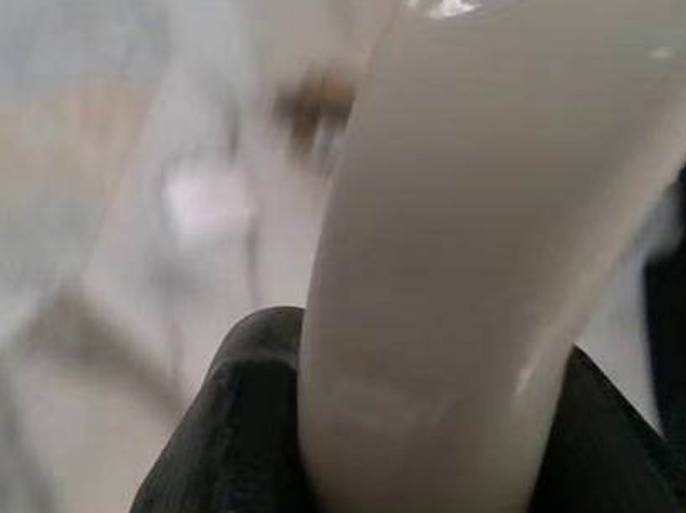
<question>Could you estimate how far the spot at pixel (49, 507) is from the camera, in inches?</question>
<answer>24.7</answer>
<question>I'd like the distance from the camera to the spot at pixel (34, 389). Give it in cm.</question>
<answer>66.0</answer>
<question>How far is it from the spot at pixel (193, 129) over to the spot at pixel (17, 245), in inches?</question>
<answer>10.2</answer>
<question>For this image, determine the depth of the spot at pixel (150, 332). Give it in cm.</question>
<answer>73.5</answer>
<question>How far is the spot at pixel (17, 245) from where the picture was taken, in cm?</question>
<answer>71.9</answer>
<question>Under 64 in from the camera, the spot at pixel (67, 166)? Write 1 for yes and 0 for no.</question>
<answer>1</answer>
